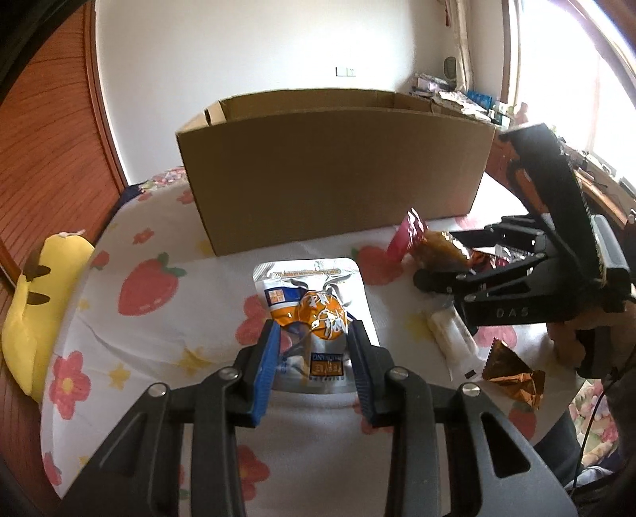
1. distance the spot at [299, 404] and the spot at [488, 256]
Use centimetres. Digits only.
19
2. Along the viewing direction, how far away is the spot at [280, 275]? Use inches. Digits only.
5
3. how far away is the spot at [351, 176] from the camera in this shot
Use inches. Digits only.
8
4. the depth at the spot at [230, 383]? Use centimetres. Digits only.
7
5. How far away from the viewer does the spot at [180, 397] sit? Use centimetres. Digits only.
6
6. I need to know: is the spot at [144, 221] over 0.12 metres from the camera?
Yes
